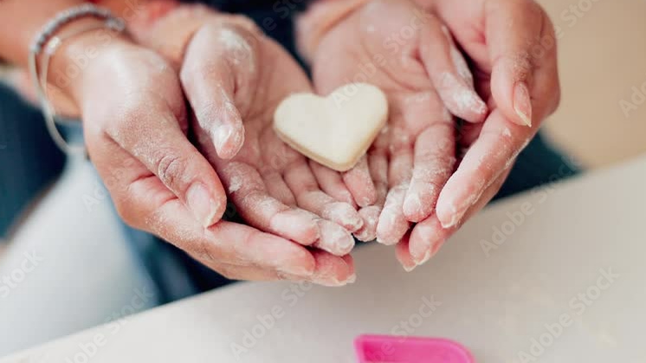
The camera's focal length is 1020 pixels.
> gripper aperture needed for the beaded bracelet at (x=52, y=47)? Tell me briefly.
5.9 centimeters, roughly.
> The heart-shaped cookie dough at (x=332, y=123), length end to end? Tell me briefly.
Around 4.7 centimeters, longest side.
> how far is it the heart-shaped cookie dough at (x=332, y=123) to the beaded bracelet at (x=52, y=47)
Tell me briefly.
They're about 13.3 centimeters apart.
